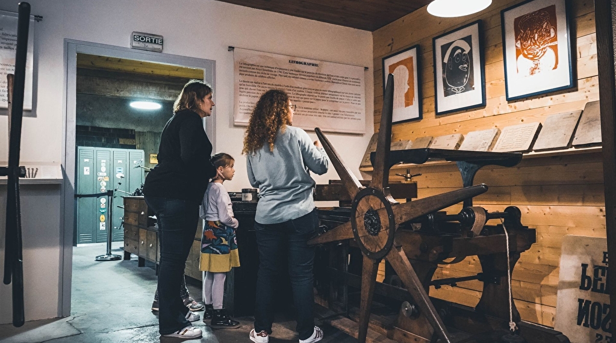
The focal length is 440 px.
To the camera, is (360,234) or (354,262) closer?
(360,234)

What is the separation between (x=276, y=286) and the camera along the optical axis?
2.53 meters

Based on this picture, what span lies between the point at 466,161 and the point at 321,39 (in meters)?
2.49

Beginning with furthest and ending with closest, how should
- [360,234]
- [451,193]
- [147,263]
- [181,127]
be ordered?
[147,263] → [181,127] → [360,234] → [451,193]

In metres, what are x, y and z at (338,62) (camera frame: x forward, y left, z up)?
(4.46, -0.30, 1.10)

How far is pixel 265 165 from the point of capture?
249 cm

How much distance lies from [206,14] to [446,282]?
295cm

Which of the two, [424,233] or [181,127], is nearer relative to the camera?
[424,233]

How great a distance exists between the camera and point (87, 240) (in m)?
8.02

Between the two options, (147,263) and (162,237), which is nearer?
(162,237)

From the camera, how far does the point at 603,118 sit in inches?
42.5

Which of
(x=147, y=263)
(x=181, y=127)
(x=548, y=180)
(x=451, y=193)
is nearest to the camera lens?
(x=451, y=193)

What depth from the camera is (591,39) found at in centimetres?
276

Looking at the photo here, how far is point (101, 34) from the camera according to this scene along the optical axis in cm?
344

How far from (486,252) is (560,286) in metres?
0.96

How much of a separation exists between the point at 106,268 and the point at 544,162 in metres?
4.90

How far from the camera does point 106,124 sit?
8.77m

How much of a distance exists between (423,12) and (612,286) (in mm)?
3455

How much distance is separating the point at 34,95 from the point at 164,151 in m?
1.36

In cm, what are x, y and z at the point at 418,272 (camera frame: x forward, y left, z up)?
(216, -54, -49)

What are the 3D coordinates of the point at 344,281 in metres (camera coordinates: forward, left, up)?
(2.76, -0.23, -0.69)

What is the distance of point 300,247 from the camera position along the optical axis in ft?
8.05

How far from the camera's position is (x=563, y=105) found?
2.93 m
